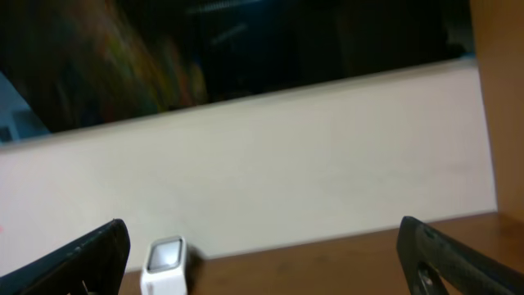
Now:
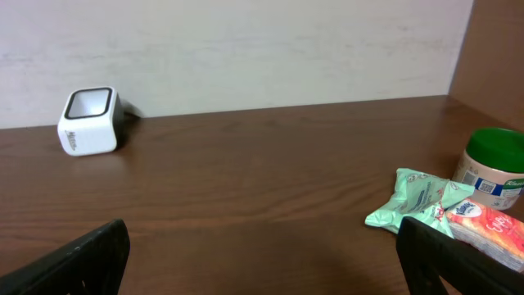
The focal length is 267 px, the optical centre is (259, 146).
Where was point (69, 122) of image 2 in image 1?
[150, 275]
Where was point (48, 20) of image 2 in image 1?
[140, 188]
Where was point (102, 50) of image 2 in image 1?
[176, 205]
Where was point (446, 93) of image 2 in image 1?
[495, 208]
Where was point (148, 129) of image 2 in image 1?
[210, 272]
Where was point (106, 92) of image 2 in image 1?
[177, 243]
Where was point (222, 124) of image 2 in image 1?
[276, 261]
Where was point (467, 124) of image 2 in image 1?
out of view
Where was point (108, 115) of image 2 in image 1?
[180, 267]
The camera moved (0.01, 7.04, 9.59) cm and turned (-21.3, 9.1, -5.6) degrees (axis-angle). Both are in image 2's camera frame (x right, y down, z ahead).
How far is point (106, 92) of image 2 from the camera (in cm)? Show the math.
Match in image 1: (177, 243)
Lens distortion: small
Without the rotation = (177, 243) rotated by (21.3, -9.1, 5.6) degrees = (129, 132)
Disparity in y = 132 - 92 = 40 px
Pixels from centre = 132 - 146 = -14 px
Depth = (focal length * move down - pixels from centre * move ahead) / disparity = (267 * 7.04 - (-14) * 9.59) / 40 = (1879.68 - (-134.26)) / 40 = 2013.94 / 40 = 50.3 cm
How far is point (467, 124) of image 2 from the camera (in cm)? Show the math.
Match in image 1: out of view, so can't triangulate
Depth: about 52.2 cm
